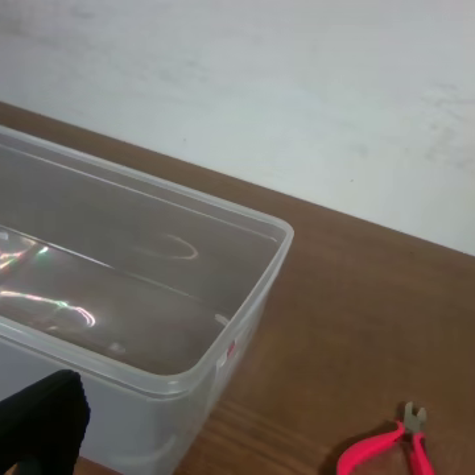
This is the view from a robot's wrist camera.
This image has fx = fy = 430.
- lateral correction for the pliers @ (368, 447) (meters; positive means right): 0.051
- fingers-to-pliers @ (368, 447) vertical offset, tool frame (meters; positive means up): -0.175
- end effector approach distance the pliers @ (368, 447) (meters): 0.128
